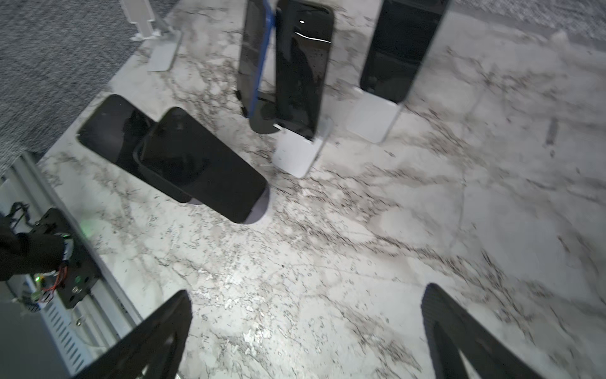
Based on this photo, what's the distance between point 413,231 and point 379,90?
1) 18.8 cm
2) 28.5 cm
1
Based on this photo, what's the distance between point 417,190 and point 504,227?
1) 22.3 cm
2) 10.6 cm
2
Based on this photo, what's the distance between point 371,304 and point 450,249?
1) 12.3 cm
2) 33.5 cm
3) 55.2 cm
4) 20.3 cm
1
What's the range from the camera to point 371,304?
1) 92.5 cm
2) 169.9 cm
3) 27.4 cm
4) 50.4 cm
3
